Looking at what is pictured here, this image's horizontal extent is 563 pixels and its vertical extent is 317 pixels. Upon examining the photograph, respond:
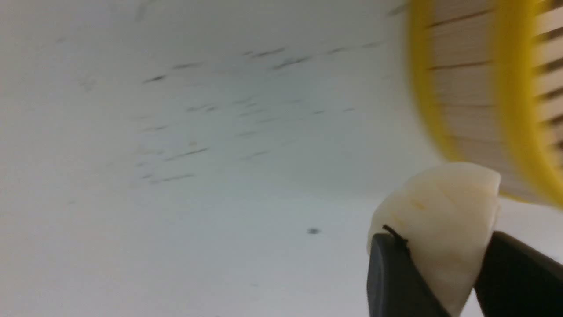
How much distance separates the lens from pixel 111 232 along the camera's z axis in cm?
17.2

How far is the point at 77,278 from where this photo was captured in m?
0.173

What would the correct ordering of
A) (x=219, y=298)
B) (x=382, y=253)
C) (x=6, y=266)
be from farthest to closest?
(x=219, y=298) > (x=6, y=266) > (x=382, y=253)

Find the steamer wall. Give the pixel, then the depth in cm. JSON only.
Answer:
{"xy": [466, 92], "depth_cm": 17.6}

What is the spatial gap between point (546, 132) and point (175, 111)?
147 mm

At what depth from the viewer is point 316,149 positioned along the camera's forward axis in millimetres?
191

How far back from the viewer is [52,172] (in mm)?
159

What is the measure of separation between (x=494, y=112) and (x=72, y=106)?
0.169 m

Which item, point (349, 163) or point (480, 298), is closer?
point (480, 298)

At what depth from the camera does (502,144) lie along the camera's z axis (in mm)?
169

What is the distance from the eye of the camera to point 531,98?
146 mm

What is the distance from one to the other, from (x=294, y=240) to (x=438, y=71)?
0.348ft

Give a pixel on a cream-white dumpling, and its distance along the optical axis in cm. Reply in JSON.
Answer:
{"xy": [440, 229], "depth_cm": 11.2}

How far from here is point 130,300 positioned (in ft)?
0.599

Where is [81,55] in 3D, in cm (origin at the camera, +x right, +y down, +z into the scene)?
(-7.7, -4.1, 15.1)

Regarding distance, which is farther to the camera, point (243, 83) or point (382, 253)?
point (243, 83)

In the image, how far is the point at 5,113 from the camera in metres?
0.149

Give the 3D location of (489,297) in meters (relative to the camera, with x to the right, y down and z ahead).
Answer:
(0.056, 0.036, 0.108)

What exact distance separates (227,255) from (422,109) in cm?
12.0
